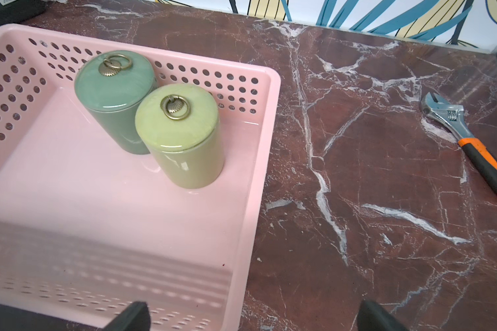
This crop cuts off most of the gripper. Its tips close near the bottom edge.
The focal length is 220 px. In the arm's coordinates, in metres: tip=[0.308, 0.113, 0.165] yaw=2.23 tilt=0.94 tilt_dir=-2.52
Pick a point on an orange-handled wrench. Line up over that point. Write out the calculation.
Orange-handled wrench: pixel (479, 152)
Where the gripper would land: (246, 311)
Gap right in the picture ≈ 0.316 m
Gap up in the picture ≈ 0.180 m
Picture right, in the arm's axes = (cos(yaw), sin(yaw)) = (cos(2.23), sin(2.23)) = (-0.612, 0.790)
Picture up, in the arm's axes = (-sin(yaw), cos(yaw)) = (-0.790, -0.612)
Move = gap right × picture right + gap up × picture up = 0.316 × (-0.612, 0.790) + 0.180 × (-0.790, -0.612) = (-0.336, 0.139) m
New position = tip + move = (0.308, 0.113) + (-0.336, 0.139) = (-0.028, 0.252) m
Length of the move = √((-0.336)² + 0.139²) = 0.364 m
Lined up before the move (within 0.02 m)? 0.364 ≥ 0.02, so no
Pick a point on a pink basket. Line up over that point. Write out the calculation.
Pink basket: pixel (269, 135)
Where the gripper would land: (246, 311)
Gap right in the picture ≈ 0.018 m
Gap up in the picture ≈ 0.141 m
Picture right, in the arm's axes = (cos(yaw), sin(yaw)) = (cos(2.23), sin(2.23)) = (-0.612, 0.790)
Picture up, in the arm's axes = (-sin(yaw), cos(yaw)) = (-0.790, -0.612)
Move = gap right × picture right + gap up × picture up = 0.018 × (-0.612, 0.790) + 0.141 × (-0.790, -0.612) = (-0.122, -0.072) m
New position = tip + move = (0.308, 0.113) + (-0.122, -0.072) = (0.186, 0.041) m
Length of the move = √((-0.122)² + (-0.072)²) = 0.142 m
Lined up before the move (within 0.02 m)? 0.142 ≥ 0.02, so no
